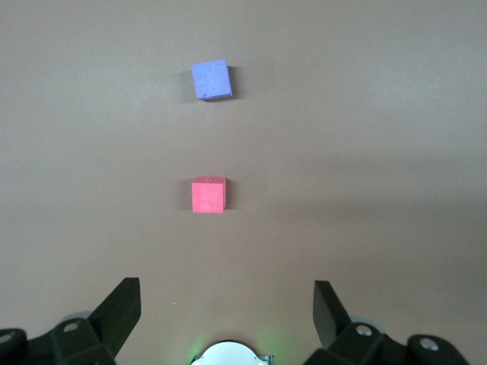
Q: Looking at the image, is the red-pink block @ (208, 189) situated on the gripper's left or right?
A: Left.
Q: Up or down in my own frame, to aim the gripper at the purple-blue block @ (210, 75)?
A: Up.
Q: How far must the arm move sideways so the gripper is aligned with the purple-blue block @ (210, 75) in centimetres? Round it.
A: Left 5 cm.
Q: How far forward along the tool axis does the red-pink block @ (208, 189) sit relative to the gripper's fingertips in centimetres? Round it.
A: 41 cm.
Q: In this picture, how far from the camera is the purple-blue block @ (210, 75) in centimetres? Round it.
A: 52 cm.
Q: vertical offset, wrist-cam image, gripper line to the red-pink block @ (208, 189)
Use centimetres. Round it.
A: Up 2 cm.
